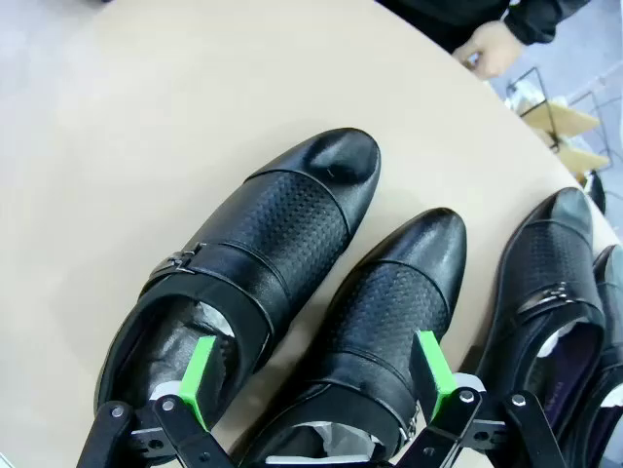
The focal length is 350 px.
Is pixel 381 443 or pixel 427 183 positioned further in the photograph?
pixel 427 183

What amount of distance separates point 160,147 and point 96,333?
0.15 m

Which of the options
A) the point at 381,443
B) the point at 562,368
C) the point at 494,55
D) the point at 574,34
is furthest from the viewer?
the point at 574,34

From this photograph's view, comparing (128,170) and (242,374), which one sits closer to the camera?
(242,374)

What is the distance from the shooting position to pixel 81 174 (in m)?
0.24

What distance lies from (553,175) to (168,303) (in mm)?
385

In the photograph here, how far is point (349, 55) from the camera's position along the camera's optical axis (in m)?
0.30

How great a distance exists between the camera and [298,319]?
257mm

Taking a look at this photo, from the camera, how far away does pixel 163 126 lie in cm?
26.2

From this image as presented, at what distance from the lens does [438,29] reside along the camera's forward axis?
49.3 cm

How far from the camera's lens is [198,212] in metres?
0.26

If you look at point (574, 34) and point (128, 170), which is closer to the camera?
point (128, 170)

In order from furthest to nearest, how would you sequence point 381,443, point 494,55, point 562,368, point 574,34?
point 574,34
point 494,55
point 562,368
point 381,443

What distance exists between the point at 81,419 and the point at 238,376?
0.580ft

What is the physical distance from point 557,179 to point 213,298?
368mm

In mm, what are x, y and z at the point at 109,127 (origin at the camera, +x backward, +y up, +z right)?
(-255, 97, -171)

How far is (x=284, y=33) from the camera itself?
29.2 centimetres

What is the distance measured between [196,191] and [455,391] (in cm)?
22.7

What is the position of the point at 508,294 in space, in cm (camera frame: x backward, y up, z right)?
(-25.0, -4.2, 15.7)

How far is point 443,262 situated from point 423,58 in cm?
21.6

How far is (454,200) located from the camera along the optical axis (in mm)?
293

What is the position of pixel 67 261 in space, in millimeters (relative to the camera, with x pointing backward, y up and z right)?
(-234, -16, -193)

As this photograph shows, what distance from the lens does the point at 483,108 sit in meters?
0.32
